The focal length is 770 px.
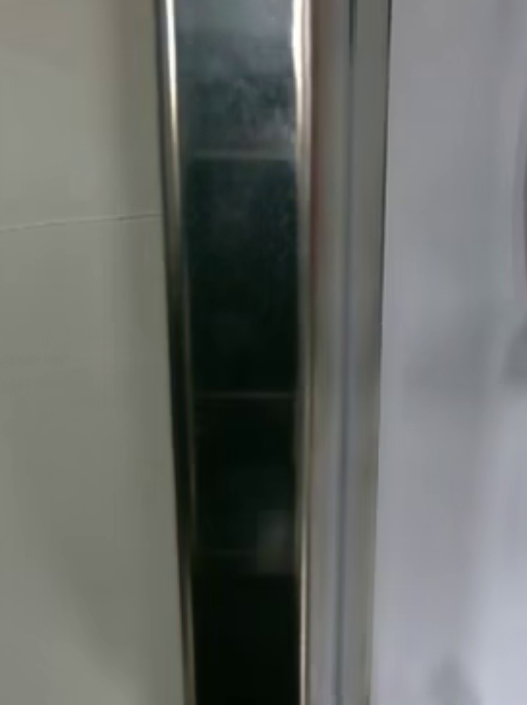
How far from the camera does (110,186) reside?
0.103 meters

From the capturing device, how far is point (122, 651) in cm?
11.3

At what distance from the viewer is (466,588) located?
0.355 feet

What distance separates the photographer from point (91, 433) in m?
0.109

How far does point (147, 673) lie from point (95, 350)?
5.0cm

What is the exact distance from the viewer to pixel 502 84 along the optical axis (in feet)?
0.330

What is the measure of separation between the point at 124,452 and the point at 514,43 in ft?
0.243

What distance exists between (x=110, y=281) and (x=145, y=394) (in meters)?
0.016

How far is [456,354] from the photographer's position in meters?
0.105

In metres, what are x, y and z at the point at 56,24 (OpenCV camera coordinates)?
(-0.026, -0.041, 0.101)

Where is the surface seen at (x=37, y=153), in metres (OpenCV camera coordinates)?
(-0.029, -0.026, 0.103)

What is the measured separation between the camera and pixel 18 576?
0.370 feet

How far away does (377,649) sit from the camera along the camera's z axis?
111 mm

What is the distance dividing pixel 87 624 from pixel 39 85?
7.6 cm

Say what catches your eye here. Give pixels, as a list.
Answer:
- metal tray (259, 315)
